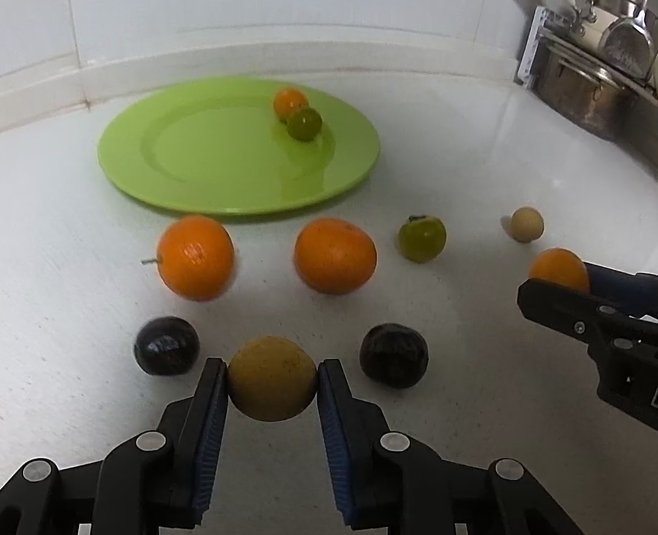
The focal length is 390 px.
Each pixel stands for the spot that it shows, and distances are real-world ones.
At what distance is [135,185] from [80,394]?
13.3cm

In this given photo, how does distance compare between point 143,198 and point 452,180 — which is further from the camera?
point 452,180

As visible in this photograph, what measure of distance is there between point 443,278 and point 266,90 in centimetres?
24.9

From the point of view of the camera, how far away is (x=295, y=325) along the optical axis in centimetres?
18.4

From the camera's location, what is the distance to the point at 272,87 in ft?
1.13

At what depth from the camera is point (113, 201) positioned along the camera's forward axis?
0.748 feet

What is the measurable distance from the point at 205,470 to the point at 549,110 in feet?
2.29

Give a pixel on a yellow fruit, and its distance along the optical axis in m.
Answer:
(272,377), 0.104 m

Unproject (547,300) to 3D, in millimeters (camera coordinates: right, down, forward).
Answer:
(93, 13, 143)

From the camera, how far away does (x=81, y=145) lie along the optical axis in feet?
0.90

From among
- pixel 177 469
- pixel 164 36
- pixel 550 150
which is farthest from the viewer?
pixel 550 150

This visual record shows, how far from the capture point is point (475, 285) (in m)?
0.22

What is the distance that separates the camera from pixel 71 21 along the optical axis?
0.881 ft

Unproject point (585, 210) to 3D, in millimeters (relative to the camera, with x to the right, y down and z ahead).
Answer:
(261, -56, 322)

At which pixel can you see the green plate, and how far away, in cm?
(164,178), 23.1 cm

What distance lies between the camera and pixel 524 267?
24.3 cm

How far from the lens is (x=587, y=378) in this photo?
186 mm

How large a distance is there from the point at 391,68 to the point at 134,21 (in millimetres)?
344

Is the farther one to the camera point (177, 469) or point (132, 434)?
point (132, 434)
